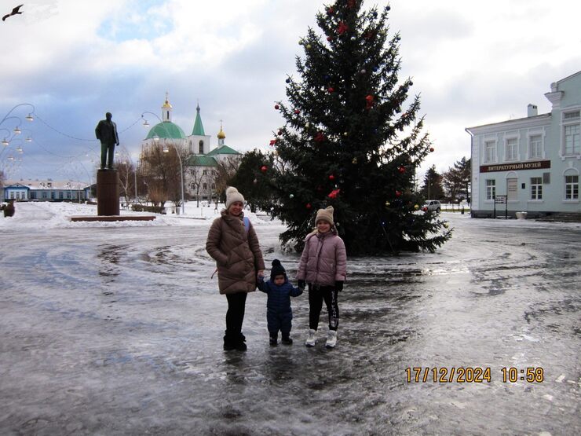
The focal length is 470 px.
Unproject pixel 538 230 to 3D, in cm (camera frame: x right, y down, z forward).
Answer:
(1384, 70, 2623)

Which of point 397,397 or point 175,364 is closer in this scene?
point 397,397

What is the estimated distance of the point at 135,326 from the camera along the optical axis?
615 cm

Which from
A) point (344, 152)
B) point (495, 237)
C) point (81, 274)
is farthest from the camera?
point (495, 237)

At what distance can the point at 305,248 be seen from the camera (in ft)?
18.2

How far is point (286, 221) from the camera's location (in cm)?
1392

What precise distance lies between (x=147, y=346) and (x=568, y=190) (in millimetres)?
40080

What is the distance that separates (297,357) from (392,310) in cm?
258

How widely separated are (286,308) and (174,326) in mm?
1750

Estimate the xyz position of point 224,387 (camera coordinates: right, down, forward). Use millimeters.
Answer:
(-569, 1471, 4086)

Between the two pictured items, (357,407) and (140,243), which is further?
(140,243)

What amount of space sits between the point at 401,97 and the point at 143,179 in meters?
66.9

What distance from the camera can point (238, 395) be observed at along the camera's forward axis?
3916 millimetres

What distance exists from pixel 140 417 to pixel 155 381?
2.33 ft

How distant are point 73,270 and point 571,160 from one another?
3818 centimetres

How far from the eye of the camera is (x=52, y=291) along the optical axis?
8.51m

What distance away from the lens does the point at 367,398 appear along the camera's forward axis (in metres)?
3.86

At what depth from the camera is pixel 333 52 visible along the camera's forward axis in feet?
45.1

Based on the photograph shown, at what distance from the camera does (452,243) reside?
58.2 ft

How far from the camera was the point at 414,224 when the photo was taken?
13531 millimetres

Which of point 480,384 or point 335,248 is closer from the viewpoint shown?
point 480,384

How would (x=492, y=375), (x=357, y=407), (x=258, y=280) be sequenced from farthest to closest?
(x=258, y=280) > (x=492, y=375) > (x=357, y=407)

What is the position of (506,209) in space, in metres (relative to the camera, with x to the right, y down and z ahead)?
(18.20, -0.73, 39.78)
